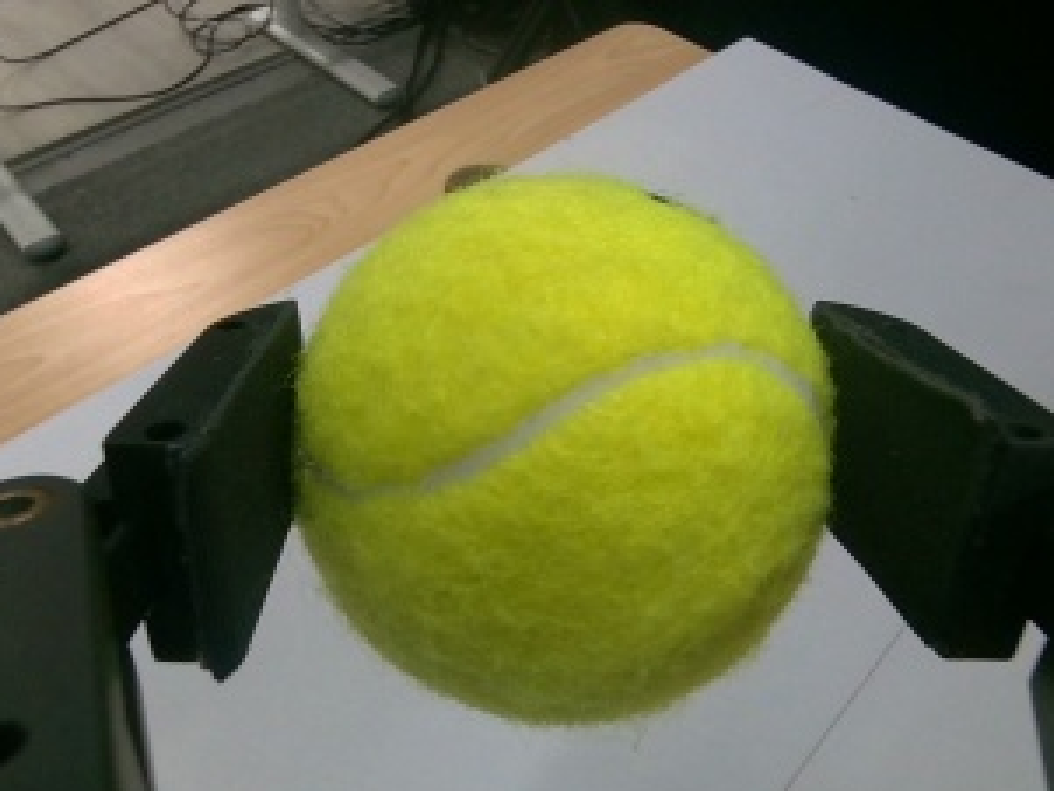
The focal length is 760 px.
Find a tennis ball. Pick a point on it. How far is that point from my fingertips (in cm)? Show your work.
Where the fingertips would meet: at (537, 387), depth: about 10.8 cm
Tennis ball: at (569, 421), depth: about 6.1 cm
Ahead = object depth - fingertip depth = 6.1 - 10.8 = -4.7 cm
Right of the fingertips: about 0.0 cm
Down from the fingertips: about 0.5 cm
Distance = sqrt(ahead^2 + right^2 + down^2) = sqrt((-4.7)^2 + 0.0^2 + 0.5^2) = 4.7 cm
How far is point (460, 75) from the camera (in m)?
1.834
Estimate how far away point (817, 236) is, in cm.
42.0
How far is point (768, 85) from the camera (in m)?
0.522
